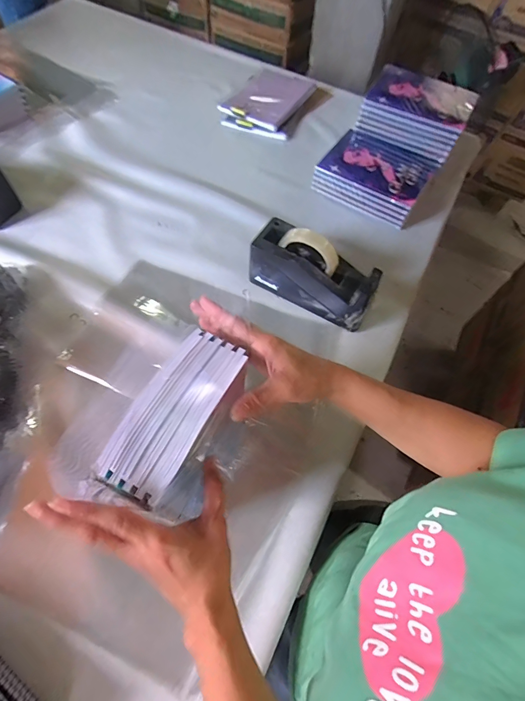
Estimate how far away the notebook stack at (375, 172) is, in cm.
73.9
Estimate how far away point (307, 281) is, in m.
0.538
